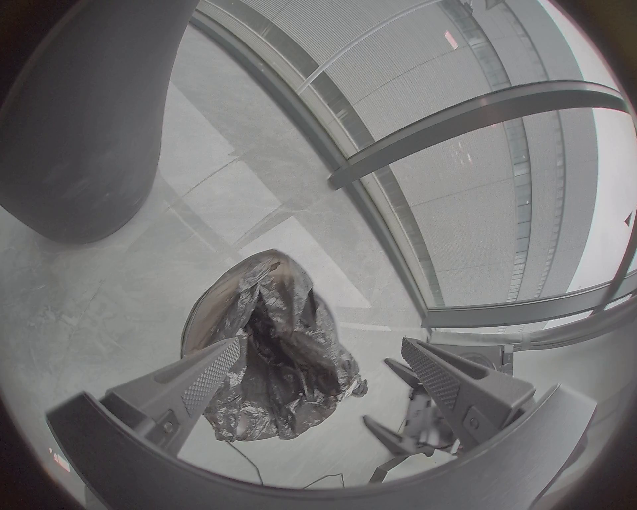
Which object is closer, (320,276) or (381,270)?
(320,276)

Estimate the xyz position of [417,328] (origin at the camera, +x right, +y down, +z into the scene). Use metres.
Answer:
(0.878, 0.640, 1.318)

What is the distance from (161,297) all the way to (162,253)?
9.7 centimetres

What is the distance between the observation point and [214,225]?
1.295 feet

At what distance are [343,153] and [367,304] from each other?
74.0 centimetres

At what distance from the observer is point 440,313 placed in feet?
4.292

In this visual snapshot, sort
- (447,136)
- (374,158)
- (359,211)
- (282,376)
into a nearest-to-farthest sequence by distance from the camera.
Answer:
(282,376)
(447,136)
(374,158)
(359,211)

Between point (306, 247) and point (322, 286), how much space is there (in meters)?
0.154

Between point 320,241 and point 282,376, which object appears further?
point 320,241

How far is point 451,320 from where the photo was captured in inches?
47.91

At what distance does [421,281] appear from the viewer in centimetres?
120.8

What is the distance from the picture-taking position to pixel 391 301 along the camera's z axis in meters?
0.999

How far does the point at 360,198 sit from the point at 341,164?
19.2cm

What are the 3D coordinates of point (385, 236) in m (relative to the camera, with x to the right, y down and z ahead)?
(0.386, -0.108, 0.945)

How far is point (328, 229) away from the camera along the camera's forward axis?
0.692 metres

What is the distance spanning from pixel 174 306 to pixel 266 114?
720 mm

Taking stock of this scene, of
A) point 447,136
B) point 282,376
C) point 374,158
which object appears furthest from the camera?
point 374,158

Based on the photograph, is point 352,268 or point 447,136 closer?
point 447,136

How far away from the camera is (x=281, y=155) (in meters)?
0.576

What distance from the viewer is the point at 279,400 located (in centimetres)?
21.4

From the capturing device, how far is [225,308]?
164mm

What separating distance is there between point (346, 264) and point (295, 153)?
502 mm

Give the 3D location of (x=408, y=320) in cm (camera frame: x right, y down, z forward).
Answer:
(69.3, 49.7, 117.5)
